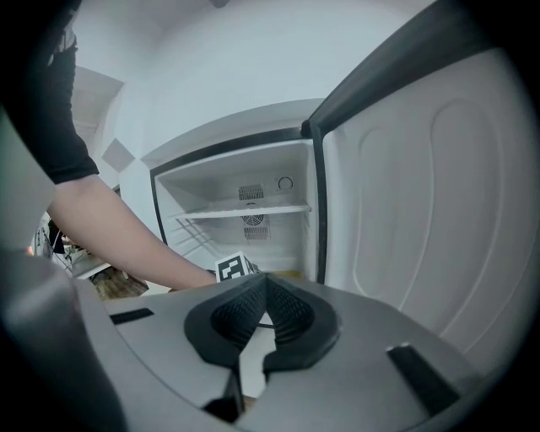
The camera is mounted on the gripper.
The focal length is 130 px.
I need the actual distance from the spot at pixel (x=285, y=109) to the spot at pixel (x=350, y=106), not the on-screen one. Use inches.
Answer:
About 19.8 in apart.
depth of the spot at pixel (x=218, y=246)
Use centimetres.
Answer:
Roughly 49.6 cm.
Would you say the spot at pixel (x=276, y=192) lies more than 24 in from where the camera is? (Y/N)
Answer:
N
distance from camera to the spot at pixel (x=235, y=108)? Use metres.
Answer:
0.432 m, roughly.
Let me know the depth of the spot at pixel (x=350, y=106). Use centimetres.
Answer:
7.5 cm or so.
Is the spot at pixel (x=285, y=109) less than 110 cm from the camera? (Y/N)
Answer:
Y
